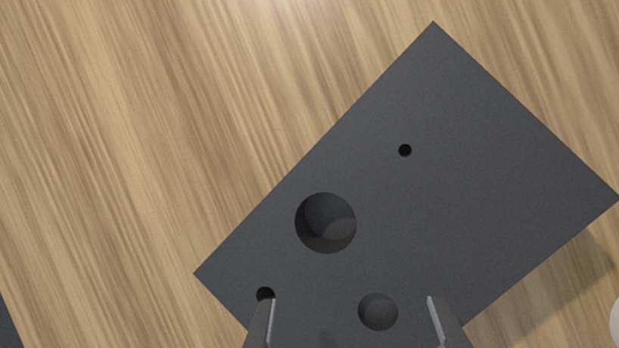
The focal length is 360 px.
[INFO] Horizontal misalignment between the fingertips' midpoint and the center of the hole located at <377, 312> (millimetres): 26
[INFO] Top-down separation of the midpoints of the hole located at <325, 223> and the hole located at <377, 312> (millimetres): 55
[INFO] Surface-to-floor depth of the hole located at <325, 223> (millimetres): 26
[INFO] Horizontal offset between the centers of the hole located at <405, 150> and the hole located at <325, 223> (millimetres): 57
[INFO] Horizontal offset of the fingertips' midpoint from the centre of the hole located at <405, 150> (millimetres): 67
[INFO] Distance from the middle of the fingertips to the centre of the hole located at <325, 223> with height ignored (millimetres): 30
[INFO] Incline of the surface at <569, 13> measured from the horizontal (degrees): 0
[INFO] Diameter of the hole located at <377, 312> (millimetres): 22
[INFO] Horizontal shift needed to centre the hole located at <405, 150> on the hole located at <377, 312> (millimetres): 87
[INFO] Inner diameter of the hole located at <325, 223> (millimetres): 34
